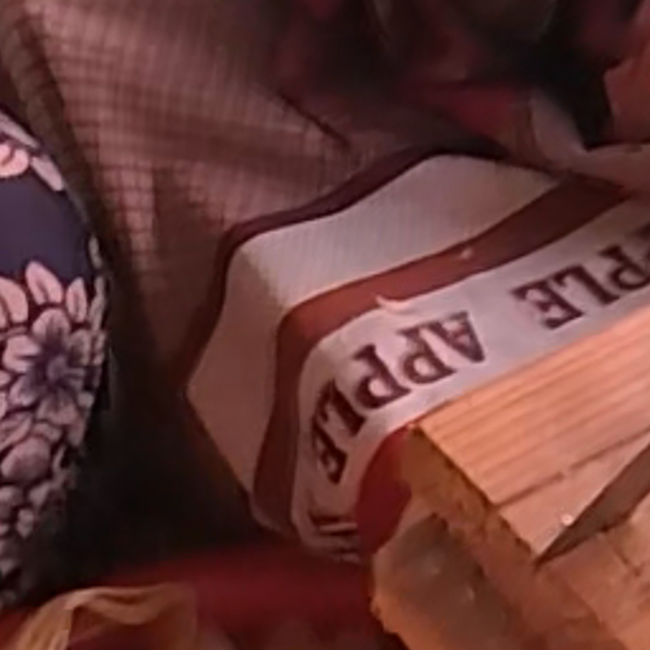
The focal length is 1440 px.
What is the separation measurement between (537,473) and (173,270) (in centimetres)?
13.8

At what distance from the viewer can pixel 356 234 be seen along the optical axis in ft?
1.181

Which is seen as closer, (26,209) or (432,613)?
(432,613)

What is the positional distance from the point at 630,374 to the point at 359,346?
0.076 meters

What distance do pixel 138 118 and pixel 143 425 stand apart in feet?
0.358

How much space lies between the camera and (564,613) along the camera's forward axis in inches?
9.65

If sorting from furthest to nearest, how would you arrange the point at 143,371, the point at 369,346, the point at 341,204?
the point at 143,371, the point at 341,204, the point at 369,346

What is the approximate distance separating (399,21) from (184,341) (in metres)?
0.100

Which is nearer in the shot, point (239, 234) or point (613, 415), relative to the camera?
point (613, 415)

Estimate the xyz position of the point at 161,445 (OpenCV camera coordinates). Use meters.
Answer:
(-0.050, 0.037, 0.447)

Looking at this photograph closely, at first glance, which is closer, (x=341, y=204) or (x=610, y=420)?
(x=610, y=420)

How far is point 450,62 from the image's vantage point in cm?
37.8

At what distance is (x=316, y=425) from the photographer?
0.329 meters

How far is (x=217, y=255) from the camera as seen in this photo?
0.357m

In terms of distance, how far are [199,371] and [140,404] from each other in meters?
0.075

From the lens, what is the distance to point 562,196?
36.3cm

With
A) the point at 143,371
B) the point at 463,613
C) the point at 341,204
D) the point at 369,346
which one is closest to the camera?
the point at 463,613

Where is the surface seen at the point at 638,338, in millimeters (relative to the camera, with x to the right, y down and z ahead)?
(61, 3, 277)

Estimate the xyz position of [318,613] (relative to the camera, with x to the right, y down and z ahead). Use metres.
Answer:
(-0.002, 0.078, 0.398)

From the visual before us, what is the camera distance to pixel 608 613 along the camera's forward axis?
24.1cm

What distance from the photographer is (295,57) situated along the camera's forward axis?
38.2cm

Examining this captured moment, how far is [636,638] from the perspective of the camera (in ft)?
0.780
